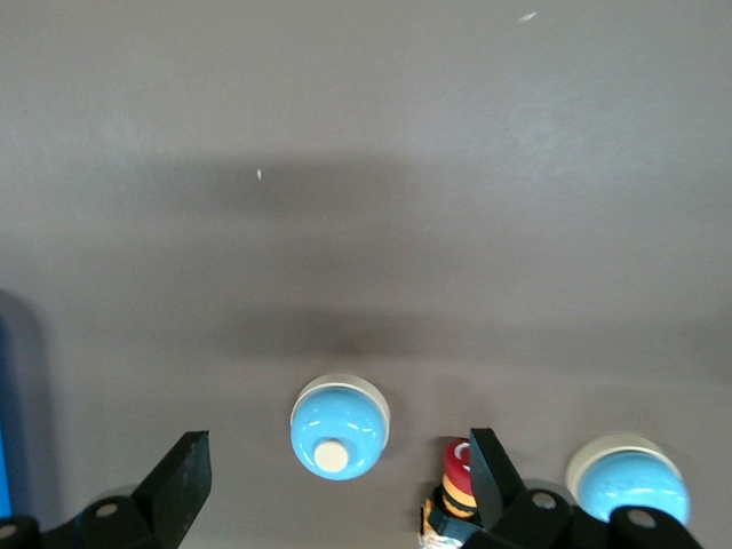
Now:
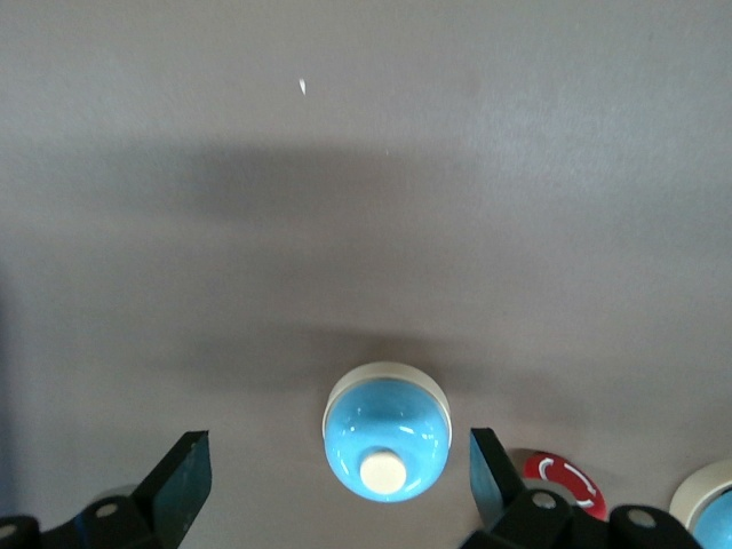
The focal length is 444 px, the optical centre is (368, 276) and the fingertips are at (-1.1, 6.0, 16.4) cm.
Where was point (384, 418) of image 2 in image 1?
[335, 417]
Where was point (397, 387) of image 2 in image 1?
[347, 393]
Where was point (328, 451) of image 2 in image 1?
[292, 437]
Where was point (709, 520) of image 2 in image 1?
[586, 483]
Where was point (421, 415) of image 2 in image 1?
[363, 414]
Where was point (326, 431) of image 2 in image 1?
[292, 421]
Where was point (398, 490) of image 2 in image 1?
[342, 470]
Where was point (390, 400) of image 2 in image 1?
[340, 404]
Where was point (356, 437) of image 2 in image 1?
[312, 430]
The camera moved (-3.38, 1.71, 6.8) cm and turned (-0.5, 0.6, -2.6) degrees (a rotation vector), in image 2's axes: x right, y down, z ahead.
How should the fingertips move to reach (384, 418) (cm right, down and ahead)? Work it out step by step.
Match in image 1: (335, 417)
Lens distortion: small
Corrected for the turn = (335, 417) rotated by (0.5, -0.6, 2.6) degrees = (324, 411)
Disparity in x = 324 - 384 = -60 px
Pixels from centre = 324 - 368 = -44 px
Depth = (focal length * move right - pixels from centre * move ahead) / disparity = (444 * (-3.38) - (-44) * 6.8) / (-60) = (-1500.72 - (-299.2)) / (-60) = -1201.52 / (-60) = 20.0 cm
Right of the camera = (x - centre x) * depth / focal length = (384 - 368) * 20.0 / 444 = 0.7 cm
Down from the camera = (y - centre y) * depth / focal length = (418 - 276) * 20.0 / 444 = 6.4 cm
From the fingertips = (right, down, depth) - fingertips = (0.7, 6.4, 20.0) - (-1.1, 6.0, 16.4) = (1.8, 0.4, 3.6) cm
Between the fingers? no
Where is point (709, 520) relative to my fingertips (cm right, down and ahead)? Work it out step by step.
Match in image 1: (586, 483)
Lens distortion: small
Corrected for the turn = (586, 483) rotated by (0.5, -0.6, 2.6) degrees = (570, 487)
Disparity in x = 570 - 709 = -139 px
Pixels from centre = 570 - 368 = 202 px
Depth = (focal length * move right - pixels from centre * move ahead) / disparity = (444 * (-3.38) - 202 * 6.8) / (-139) = (-1500.72 - 1373.6) / (-139) = -2874.32 / (-139) = 20.7 cm
Right of the camera ≈ 16.1 cm
Down from the camera ≈ 11.6 cm
From the fingertips = (right, down, depth) - fingertips = (16.1, 11.6, 20.7) - (-1.1, 6.0, 16.4) = (17.2, 5.6, 4.3) cm
Between the fingers? no
